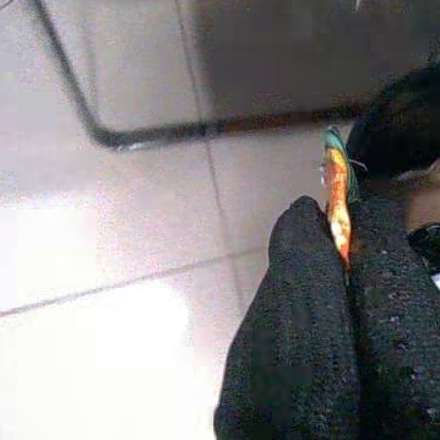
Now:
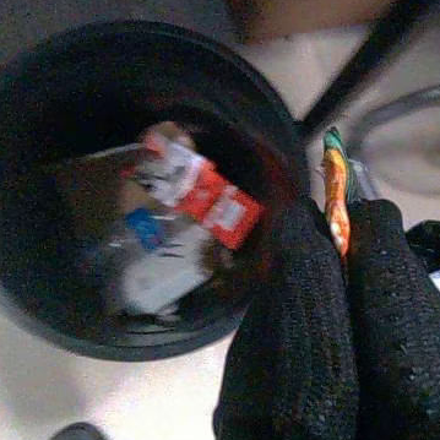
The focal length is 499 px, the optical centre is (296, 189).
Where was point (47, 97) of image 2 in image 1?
[389, 117]
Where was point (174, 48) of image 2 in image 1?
out of view
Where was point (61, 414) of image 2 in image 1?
hidden
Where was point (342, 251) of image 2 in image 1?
on the gripper
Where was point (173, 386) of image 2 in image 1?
hidden
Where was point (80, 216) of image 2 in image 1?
hidden
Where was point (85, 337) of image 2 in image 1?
hidden
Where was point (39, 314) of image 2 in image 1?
hidden
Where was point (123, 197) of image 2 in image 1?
[412, 213]
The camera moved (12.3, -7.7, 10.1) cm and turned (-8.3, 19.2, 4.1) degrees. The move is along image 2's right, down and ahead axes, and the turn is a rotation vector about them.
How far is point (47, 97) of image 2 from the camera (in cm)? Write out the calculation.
Same point in image 1: (389, 117)
Lens distortion: small
With the camera's turn undone = (389, 117) rotated by (8.3, -19.2, -4.1) degrees = (212, 40)
Parallax in x = 212 - 47 = 165 px
Pixels from centre = 212 - 296 = -84 px
Depth = (focal length * move right - pixels from centre * move ahead) / parallax = (499 * 12.3 - (-84) * 10.1) / 165 = (6137.7 - (-848.4)) / 165 = 6986.1 / 165 = 42.3 cm
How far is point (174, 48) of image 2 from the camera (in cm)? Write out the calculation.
Same point in image 1: out of view, so can't triangulate
Depth by eye ≈ 41.6 cm
